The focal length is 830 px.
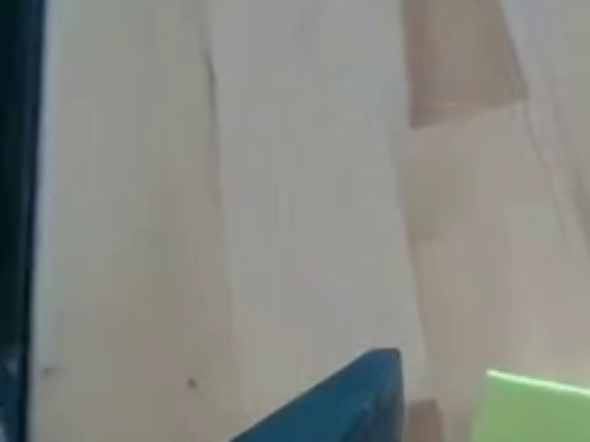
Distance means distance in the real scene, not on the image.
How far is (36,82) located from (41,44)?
1.5cm

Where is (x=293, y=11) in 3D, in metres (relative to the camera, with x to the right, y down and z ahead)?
(0.001, -0.060, 0.247)

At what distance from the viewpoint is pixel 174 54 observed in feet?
0.833

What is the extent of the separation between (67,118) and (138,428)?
0.098 meters

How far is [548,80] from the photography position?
0.205 m

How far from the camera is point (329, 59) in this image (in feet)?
0.766

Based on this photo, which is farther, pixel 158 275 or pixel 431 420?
pixel 158 275

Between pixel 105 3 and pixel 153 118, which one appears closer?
pixel 153 118

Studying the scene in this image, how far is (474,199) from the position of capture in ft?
0.645

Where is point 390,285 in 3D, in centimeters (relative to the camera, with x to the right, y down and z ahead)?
(2.2, 1.5, 19.3)

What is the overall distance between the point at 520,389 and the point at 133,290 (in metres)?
0.110

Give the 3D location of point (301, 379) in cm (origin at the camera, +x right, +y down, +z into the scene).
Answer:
(0.2, 3.6, 19.0)

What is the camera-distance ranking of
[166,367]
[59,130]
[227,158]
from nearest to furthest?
[166,367] < [227,158] < [59,130]

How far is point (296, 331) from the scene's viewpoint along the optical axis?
0.645 ft

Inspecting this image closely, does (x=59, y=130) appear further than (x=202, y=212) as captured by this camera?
Yes

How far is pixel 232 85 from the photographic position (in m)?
0.241

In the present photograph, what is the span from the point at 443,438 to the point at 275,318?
50 mm

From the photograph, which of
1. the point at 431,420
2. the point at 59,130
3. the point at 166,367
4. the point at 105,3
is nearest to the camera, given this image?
the point at 431,420

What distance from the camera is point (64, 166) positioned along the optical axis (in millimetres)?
246

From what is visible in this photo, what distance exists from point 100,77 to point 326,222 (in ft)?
0.296

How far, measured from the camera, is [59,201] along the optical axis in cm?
24.0

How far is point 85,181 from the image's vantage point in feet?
0.790

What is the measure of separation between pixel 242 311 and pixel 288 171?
39 mm
